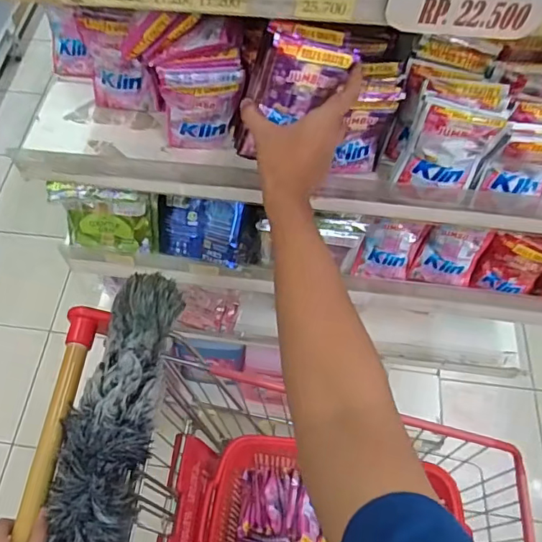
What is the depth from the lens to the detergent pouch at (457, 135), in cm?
57.2
